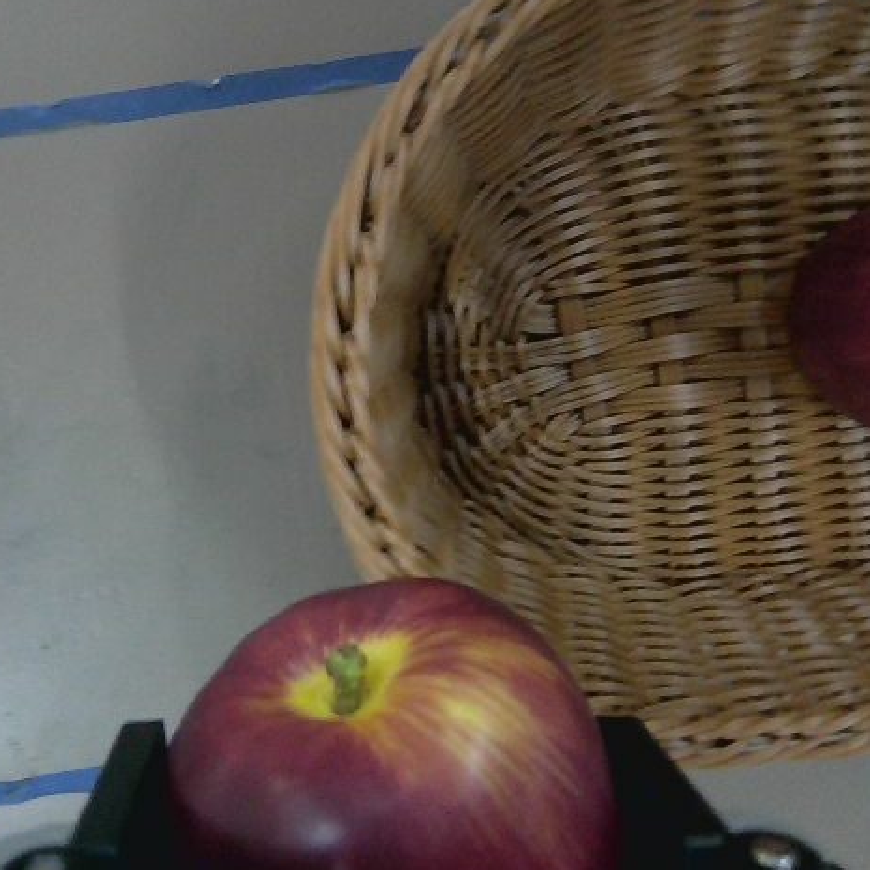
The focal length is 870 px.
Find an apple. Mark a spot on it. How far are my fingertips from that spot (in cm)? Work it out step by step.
Where the fingertips would meet: pixel (377, 755), depth ≈ 16.0 cm
Apple: pixel (393, 738), depth ≈ 12.8 cm
Ahead = object depth - fingertip depth = 12.8 - 16.0 = -3.2 cm
Right of the fingertips ≈ 0.0 cm
Down from the fingertips ≈ -1.4 cm
Distance = sqrt(ahead^2 + right^2 + down^2) = sqrt((-3.2)^2 + 0.0^2 + (-1.4)^2) = 3.5 cm
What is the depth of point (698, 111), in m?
0.289
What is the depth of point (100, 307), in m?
0.294
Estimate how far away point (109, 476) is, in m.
0.304
